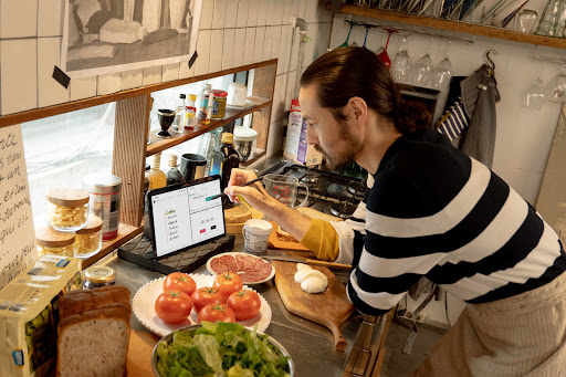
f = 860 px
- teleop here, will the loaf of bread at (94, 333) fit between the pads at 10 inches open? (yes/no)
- Yes
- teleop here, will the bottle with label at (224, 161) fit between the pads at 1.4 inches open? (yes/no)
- No
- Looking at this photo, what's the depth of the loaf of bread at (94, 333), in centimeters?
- It's 147.6 centimeters away.
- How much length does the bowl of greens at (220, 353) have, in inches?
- I make the bowl of greens at (220, 353) about 9.1 inches.
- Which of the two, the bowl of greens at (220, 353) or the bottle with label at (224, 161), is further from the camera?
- The farther one is the bottle with label.
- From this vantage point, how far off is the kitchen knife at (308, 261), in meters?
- Roughly 2.042 meters from the viewpoint.
